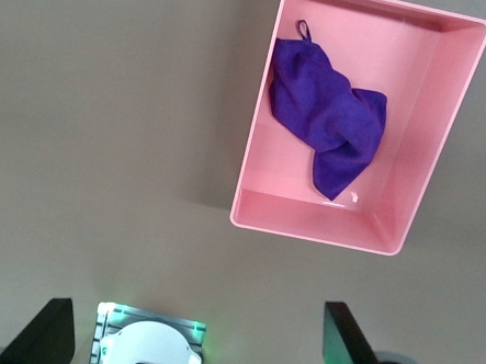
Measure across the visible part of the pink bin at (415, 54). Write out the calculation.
True size ≈ 25.2 cm
Edge pixels: (258, 99), (444, 143)
Apparent size = sqrt((444 - 258)^2 + (143 - 99)^2) = 191 px
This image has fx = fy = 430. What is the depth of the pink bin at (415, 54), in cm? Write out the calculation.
Distance from the camera = focal length * true size / apparent size = 430 * 25.2 / 191 = 56.7 cm
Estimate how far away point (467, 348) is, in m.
0.774
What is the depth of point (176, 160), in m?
0.654
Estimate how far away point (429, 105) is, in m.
0.570
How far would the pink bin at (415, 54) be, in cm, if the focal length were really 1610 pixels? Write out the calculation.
Distance from the camera = focal length * true size / apparent size = 1610 * 25.2 / 191 = 212.4 cm
